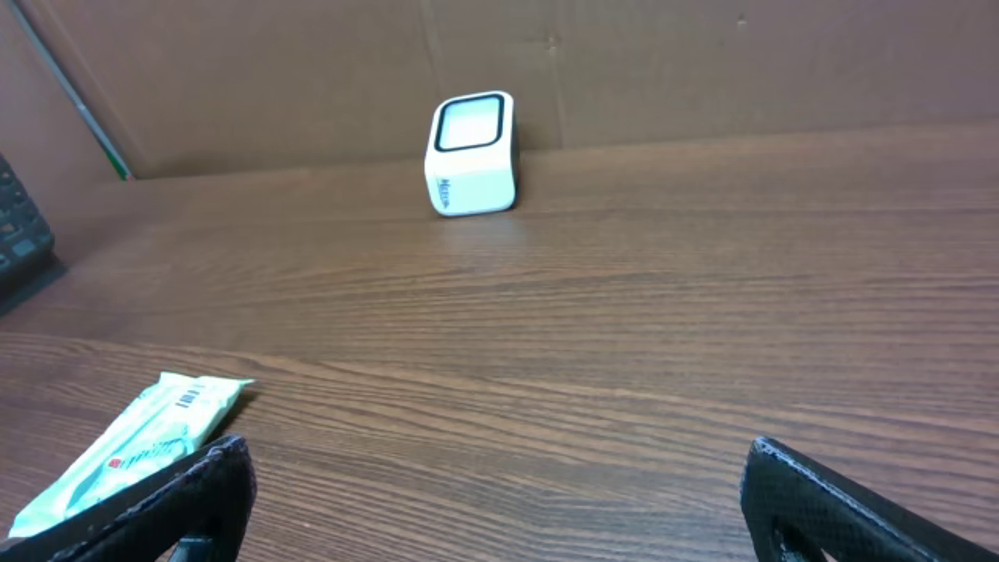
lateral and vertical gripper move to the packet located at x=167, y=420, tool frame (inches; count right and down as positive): [-9, 6]
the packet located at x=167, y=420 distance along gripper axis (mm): 189
